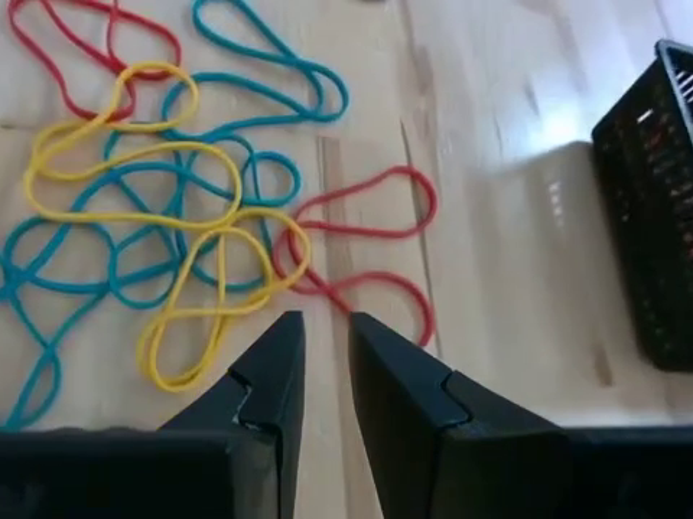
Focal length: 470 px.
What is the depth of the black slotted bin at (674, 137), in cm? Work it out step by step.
True span: about 14.5 cm
Opposite edges: (674, 43), (674, 369)
Apparent span = 369 - 43 = 326 px
Distance = focal length * true span / apparent span = 470 * 14.5 / 326 = 20.9 cm
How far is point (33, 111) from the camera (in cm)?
17.1
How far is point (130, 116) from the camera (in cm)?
18.2
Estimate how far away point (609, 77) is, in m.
0.28
